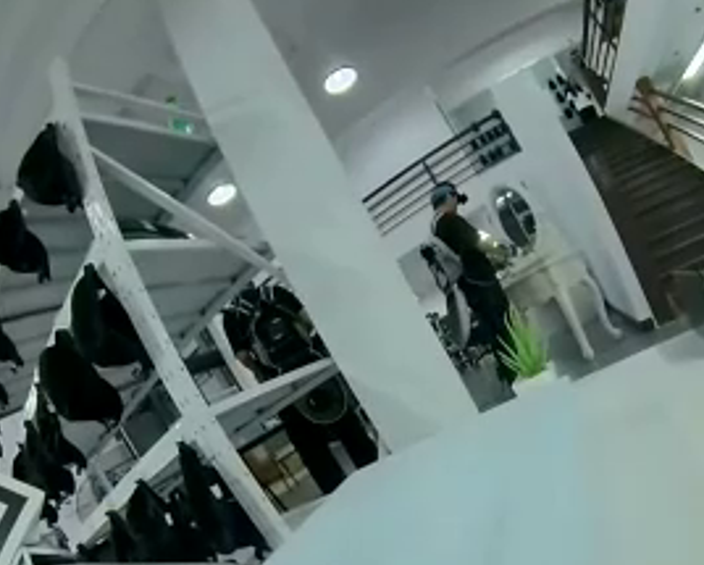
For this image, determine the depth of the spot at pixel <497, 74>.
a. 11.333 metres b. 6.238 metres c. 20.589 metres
b. 6.238 metres
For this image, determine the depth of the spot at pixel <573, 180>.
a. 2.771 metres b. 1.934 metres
a. 2.771 metres
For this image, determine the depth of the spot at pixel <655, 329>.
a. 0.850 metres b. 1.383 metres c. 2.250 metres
c. 2.250 metres
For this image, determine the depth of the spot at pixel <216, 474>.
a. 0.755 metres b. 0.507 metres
a. 0.755 metres
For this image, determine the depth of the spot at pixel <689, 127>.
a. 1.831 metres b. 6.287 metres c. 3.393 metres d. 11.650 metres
c. 3.393 metres
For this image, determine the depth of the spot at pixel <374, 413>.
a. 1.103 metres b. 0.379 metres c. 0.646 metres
a. 1.103 metres
